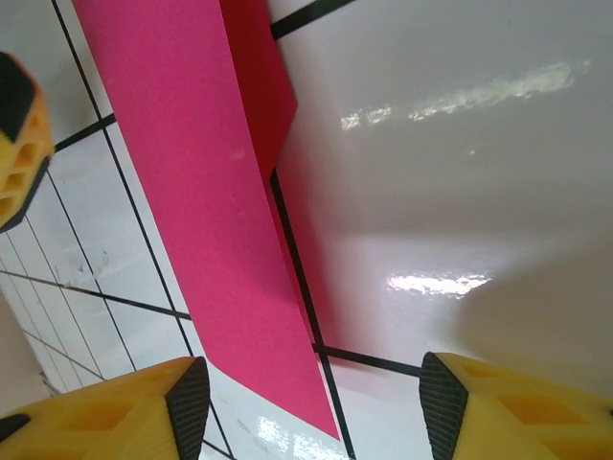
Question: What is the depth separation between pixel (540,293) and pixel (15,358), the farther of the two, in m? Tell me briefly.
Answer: About 0.500 meters.

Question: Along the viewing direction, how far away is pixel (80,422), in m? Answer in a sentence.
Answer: That's 0.066 meters.

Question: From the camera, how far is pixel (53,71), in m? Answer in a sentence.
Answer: The camera is 0.185 meters from pixel (53,71).

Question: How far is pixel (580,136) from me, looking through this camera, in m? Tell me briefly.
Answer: 0.067 meters.

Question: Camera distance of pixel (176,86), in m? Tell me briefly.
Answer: Close to 0.123 meters.

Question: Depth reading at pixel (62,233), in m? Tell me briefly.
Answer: Close to 0.272 meters.

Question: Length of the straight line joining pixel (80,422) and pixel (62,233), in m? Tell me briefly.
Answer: approx 0.249 meters

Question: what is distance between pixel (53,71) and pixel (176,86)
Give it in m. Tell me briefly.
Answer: Roughly 0.109 meters.

